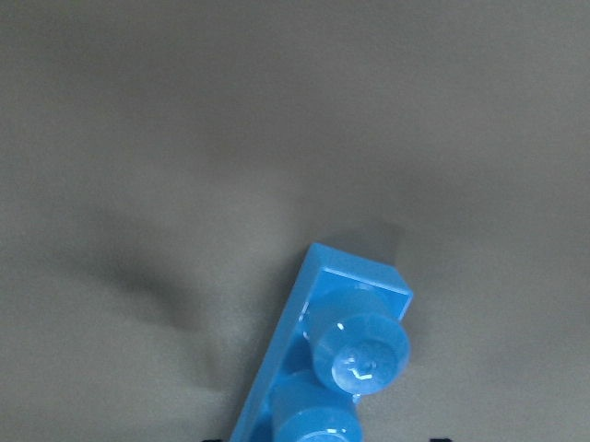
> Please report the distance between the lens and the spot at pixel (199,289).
About 15.5 centimetres.
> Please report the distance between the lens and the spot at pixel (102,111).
About 13.0 centimetres.
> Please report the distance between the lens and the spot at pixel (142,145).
About 13.5 centimetres.
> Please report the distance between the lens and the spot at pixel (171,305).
About 15.6 centimetres.
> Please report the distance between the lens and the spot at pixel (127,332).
About 15.8 centimetres.
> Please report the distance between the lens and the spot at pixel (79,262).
About 14.6 centimetres.
